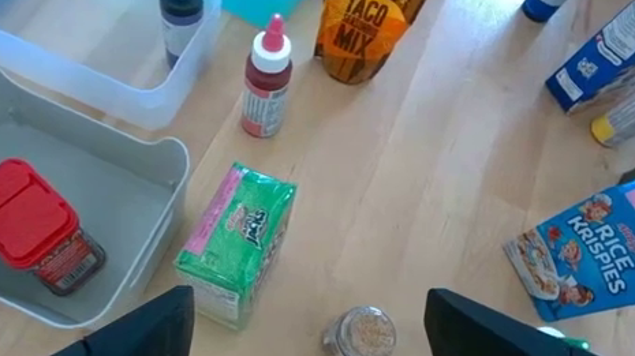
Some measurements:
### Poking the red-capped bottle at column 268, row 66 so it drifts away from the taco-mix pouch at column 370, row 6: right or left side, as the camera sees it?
right

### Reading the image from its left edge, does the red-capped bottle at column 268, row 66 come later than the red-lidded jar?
yes

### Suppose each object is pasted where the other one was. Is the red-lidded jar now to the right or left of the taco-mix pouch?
right

